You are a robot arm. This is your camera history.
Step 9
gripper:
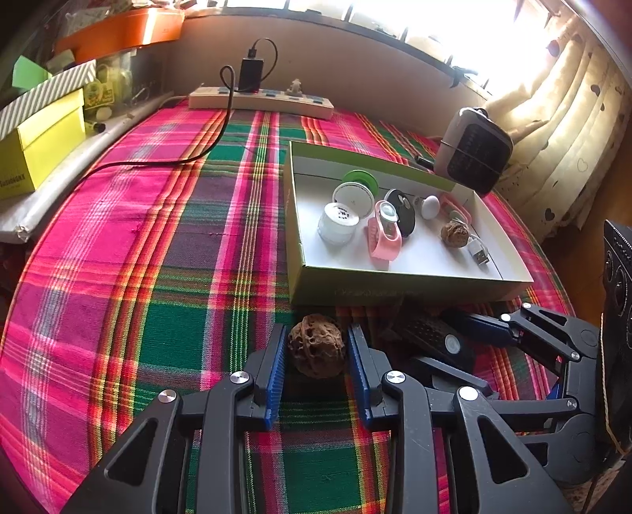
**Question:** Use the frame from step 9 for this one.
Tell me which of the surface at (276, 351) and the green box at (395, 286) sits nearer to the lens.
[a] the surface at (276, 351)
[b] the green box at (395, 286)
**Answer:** a

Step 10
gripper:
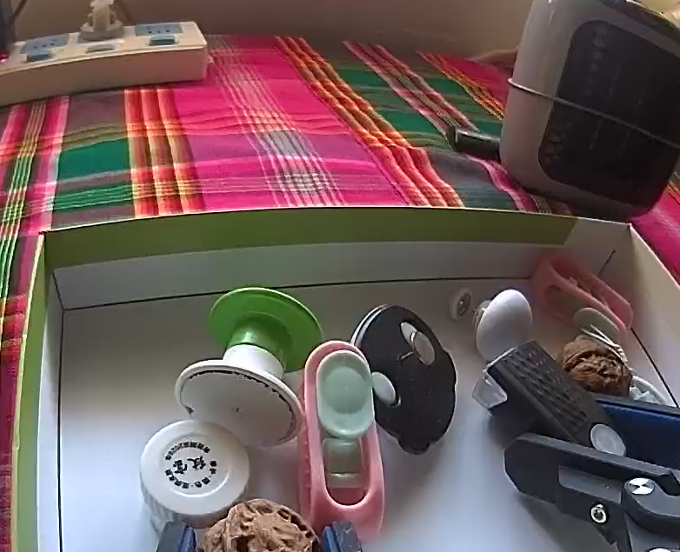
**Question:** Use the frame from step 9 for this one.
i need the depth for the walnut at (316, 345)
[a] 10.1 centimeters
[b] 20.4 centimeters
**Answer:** a

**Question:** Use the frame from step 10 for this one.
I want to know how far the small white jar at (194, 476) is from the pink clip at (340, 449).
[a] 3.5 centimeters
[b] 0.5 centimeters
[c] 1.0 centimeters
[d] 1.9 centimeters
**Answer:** a

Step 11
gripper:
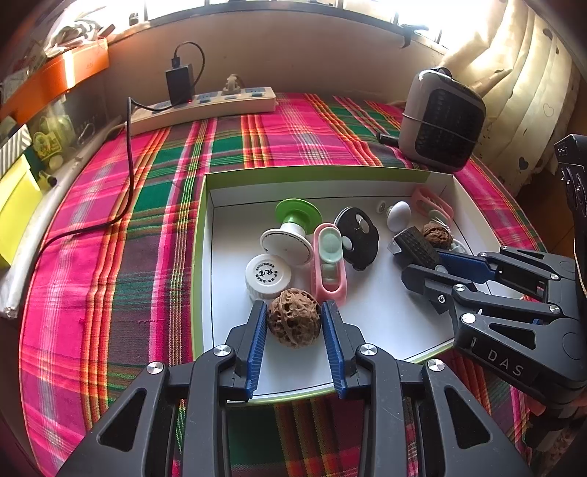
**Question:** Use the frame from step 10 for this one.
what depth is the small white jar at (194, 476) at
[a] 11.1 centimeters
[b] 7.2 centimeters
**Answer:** a

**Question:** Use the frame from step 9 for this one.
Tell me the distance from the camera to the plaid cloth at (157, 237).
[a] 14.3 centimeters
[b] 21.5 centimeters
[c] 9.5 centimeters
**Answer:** a

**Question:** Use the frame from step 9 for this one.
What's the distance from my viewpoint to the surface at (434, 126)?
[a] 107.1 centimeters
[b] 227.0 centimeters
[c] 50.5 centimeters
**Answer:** c

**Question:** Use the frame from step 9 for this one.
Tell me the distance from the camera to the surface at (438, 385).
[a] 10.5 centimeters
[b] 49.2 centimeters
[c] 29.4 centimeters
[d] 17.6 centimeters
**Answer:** a

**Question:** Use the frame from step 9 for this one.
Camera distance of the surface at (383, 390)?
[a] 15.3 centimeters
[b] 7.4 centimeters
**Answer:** b

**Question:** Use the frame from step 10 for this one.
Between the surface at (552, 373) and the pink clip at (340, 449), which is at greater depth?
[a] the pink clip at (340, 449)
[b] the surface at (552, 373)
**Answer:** b

